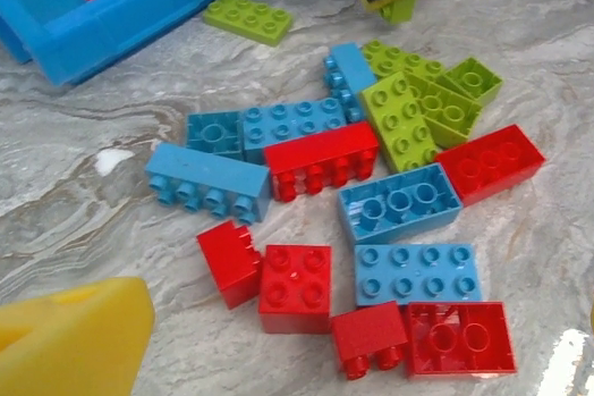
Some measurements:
Input: A graduated filter darkens the photo progressively toward its bottom edge. Which of the adjoining light blue brick at (196,179) or the red lego at (295,302) gets darkened more?
Options: the adjoining light blue brick | the red lego
Output: the red lego
Input: If a caption for this image read 'the red lego at (295,302) is on the left, the adjoining light blue brick at (196,179) is on the right', would the caption contain an error?
Options: yes | no
Output: yes
